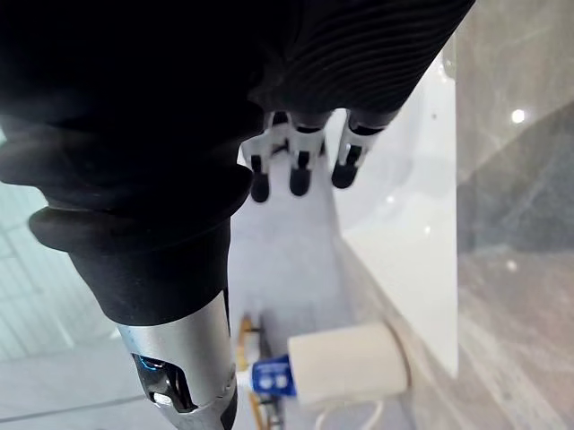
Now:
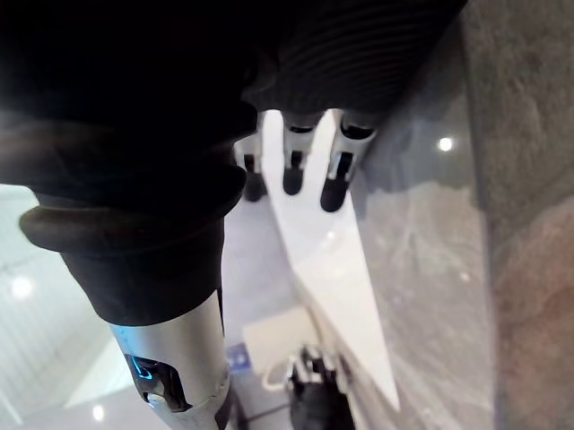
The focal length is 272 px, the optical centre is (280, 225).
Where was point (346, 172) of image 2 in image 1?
on the gripper
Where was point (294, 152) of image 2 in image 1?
on the gripper
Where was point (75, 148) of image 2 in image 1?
on the gripper
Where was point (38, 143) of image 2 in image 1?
on the gripper
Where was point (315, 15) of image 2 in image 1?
on the gripper
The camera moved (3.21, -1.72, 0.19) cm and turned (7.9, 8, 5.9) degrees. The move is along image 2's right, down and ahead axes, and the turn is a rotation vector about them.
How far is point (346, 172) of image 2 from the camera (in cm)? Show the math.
In image 1: it moves with the camera, so can't triangulate
Depth ≈ 15.4 cm
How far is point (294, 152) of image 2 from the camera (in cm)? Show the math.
In image 1: it moves with the camera, so can't triangulate
Depth ≈ 15.3 cm
